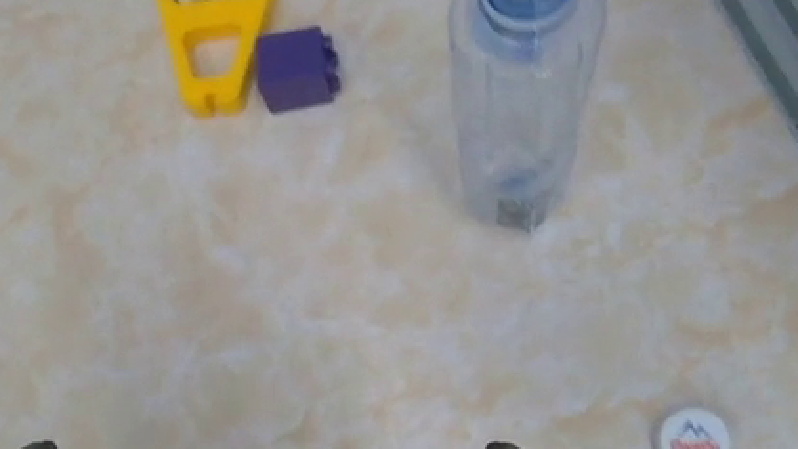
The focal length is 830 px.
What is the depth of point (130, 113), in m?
0.512
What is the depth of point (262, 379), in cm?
45.6
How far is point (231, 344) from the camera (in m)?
0.464
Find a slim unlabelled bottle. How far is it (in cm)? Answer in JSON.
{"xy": [531, 8], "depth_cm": 27.8}
